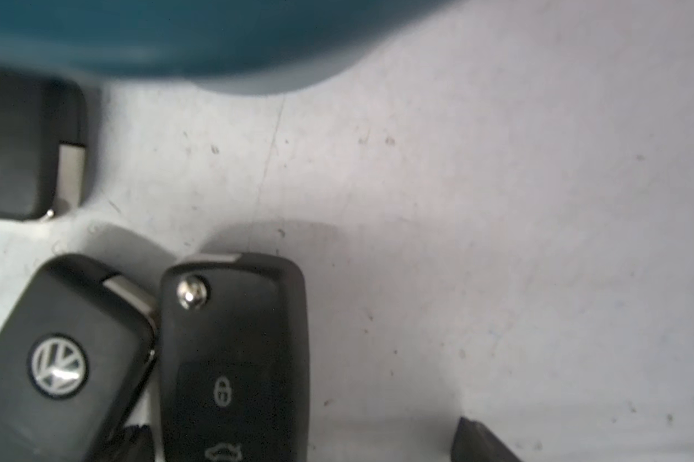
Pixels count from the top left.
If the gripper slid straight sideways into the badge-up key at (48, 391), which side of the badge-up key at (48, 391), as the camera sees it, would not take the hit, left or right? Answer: Left.
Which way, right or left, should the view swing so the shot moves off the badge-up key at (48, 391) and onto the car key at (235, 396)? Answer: Right.
